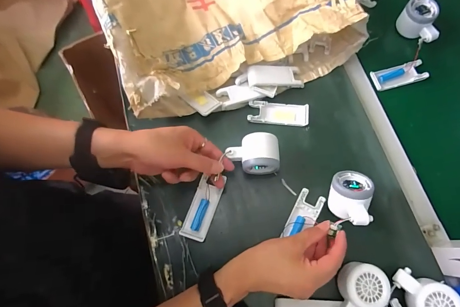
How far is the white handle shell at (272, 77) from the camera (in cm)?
48.4
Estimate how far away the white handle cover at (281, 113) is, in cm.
48.5
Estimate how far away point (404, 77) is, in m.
0.52
